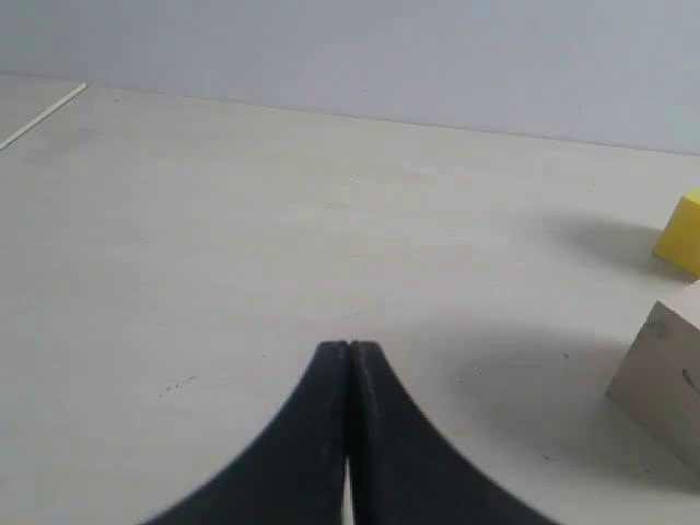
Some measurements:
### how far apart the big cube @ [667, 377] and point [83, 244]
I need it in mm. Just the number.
410

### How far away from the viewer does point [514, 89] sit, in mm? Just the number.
631

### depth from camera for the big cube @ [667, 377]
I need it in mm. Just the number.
305

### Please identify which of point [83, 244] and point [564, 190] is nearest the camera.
point [83, 244]

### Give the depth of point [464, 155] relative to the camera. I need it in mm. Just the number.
605

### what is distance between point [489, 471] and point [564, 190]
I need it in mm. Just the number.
349

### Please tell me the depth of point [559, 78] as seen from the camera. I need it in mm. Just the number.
619

